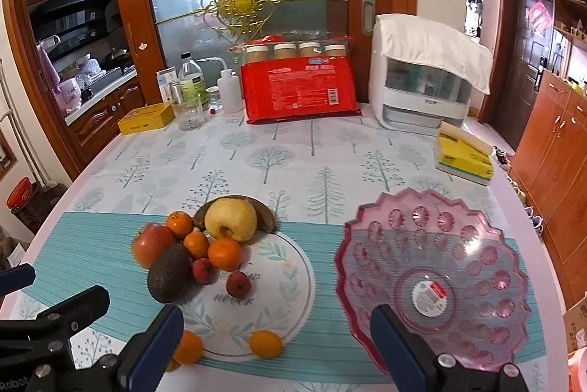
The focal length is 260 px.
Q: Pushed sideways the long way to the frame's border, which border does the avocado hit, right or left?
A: Right.
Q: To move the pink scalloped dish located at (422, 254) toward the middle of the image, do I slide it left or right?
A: Left.
